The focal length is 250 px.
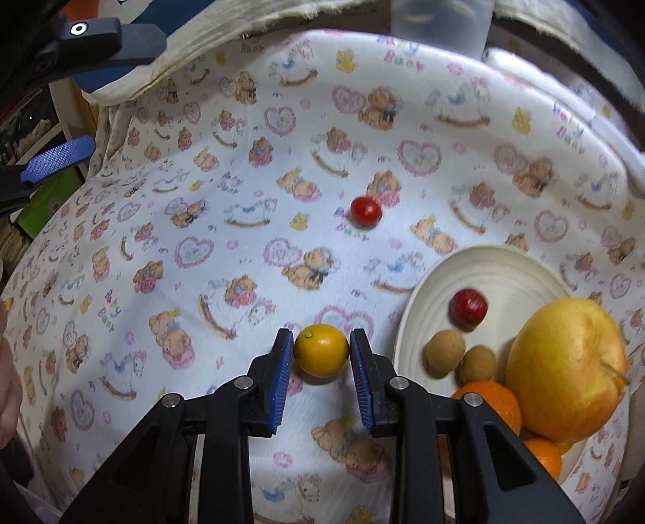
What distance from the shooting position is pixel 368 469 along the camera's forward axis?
100mm

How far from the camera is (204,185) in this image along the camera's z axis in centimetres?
23.0

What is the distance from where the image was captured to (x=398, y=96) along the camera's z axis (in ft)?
0.458

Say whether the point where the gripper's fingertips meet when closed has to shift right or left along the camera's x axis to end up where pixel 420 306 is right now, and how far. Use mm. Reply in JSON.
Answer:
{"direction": "right", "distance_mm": 57}

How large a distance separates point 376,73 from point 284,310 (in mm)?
179

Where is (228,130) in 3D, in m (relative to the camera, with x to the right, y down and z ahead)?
(-0.105, -0.158, 0.230)

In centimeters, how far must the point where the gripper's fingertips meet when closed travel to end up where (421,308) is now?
6.1

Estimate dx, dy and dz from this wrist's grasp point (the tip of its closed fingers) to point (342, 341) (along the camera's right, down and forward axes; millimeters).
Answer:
(8, -3, -13)

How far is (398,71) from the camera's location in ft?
0.405

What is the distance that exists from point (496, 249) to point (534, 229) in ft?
0.175

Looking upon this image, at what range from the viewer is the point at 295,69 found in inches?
5.96

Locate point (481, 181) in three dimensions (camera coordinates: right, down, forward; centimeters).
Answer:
(12.5, -7.2, 15.7)

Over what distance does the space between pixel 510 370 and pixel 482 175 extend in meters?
0.142

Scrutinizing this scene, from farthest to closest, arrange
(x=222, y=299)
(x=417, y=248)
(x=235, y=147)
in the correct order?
(x=235, y=147) → (x=417, y=248) → (x=222, y=299)

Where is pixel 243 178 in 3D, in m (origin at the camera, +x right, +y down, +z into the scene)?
(-0.082, -0.096, 0.232)

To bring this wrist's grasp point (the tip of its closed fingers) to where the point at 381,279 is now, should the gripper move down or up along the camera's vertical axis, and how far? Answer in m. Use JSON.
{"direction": "up", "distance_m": 0.031}

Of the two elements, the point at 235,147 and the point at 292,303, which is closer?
the point at 292,303

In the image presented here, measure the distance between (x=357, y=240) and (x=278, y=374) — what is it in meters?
0.132

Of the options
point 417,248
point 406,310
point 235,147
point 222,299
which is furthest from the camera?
point 235,147

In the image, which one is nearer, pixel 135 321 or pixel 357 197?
pixel 135 321

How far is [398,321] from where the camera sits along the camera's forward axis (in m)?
0.152

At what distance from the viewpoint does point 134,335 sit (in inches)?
5.38

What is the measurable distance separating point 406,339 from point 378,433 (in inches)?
2.72

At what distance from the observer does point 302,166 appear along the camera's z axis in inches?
8.76

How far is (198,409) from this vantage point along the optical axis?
63mm

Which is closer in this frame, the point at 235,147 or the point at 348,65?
the point at 348,65

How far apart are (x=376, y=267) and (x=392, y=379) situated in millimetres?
108
